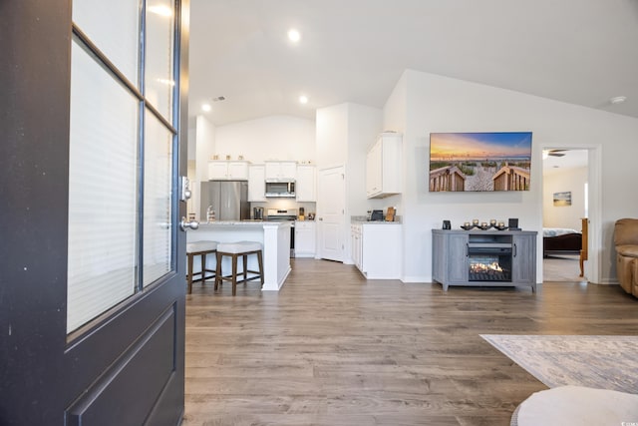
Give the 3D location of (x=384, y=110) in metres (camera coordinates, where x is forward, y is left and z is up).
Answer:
(5.80, -1.33, 2.10)

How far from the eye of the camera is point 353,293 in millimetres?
3494

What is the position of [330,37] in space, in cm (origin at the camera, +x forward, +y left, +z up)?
(384, -15, 237)

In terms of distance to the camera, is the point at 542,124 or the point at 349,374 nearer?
the point at 349,374

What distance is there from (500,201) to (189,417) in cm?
451

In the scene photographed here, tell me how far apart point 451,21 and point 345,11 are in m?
1.20

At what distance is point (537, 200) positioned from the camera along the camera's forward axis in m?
4.19

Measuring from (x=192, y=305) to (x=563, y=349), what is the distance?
324cm

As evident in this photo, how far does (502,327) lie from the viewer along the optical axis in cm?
246

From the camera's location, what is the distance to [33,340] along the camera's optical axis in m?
0.38

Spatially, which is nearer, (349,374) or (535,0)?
(349,374)

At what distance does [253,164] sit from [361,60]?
152 inches

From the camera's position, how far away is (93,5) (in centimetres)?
62

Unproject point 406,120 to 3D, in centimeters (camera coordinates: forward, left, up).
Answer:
(426, -131, 139)

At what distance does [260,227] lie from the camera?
4.02 metres

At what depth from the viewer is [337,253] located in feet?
19.9

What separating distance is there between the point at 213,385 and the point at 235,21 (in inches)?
167

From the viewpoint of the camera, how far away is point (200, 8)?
3.52 metres

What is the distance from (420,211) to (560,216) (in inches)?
327

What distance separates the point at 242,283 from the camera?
4.00 m

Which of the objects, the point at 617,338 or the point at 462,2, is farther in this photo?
the point at 462,2

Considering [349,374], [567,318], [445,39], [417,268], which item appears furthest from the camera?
[417,268]

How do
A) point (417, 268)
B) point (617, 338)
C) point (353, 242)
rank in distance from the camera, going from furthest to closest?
point (353, 242) → point (417, 268) → point (617, 338)
